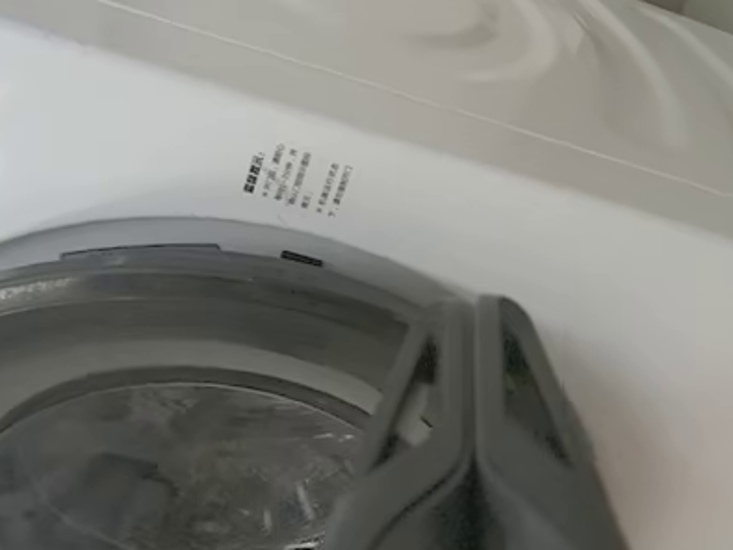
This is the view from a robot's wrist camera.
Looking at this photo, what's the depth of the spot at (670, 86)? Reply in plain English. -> 69.9 centimetres, roughly.
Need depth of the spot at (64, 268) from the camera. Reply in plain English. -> Approximately 45.7 centimetres.
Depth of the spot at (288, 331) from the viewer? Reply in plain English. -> That's 46.7 centimetres.
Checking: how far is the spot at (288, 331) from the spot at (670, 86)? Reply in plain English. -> approx 40.4 centimetres
